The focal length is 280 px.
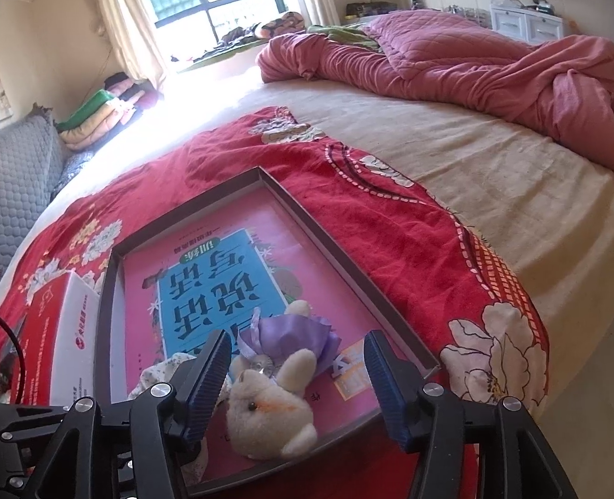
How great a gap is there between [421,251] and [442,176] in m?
0.128

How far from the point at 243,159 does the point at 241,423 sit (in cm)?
36.8

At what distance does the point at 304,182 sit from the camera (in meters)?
0.328

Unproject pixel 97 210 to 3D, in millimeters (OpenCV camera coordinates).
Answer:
(-473, -95, 500)

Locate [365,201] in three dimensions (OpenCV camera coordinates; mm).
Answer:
(59, -49, 276)

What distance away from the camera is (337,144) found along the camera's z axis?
387 mm

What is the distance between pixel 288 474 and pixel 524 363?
166 millimetres

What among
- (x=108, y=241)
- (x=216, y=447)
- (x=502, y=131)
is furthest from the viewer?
(x=108, y=241)

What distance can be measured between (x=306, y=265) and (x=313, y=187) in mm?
117

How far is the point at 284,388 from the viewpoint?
13.6cm

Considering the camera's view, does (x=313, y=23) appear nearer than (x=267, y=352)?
No

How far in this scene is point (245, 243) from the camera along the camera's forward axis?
0.914 ft

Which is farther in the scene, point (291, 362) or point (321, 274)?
point (321, 274)

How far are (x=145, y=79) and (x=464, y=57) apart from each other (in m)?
2.571

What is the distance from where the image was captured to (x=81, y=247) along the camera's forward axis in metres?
0.417

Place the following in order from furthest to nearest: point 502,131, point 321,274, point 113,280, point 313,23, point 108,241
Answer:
point 313,23
point 108,241
point 502,131
point 113,280
point 321,274

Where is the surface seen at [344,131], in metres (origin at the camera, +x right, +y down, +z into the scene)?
(0.063, -0.200, 0.441)

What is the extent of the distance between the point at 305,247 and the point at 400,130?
278 mm

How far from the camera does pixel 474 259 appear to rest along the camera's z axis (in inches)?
7.41

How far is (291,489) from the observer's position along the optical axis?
11.2cm

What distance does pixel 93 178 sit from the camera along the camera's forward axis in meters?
0.795

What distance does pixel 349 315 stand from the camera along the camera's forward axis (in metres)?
0.193

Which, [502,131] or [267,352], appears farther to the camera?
[502,131]
